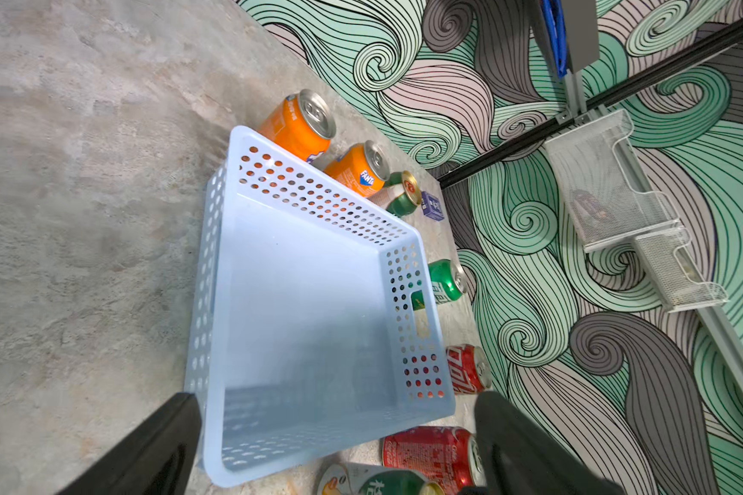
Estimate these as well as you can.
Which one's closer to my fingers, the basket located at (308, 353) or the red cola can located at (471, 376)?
the basket
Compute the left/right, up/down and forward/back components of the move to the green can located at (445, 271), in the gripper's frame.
17.1 centimetres to the right, 15.1 centimetres down and 31.9 centimetres forward
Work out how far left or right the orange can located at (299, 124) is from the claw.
3.6 centimetres to the left
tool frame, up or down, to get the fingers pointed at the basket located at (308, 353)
down
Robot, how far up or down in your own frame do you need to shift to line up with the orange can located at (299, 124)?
5.7 centimetres up
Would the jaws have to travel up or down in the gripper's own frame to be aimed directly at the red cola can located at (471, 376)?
down
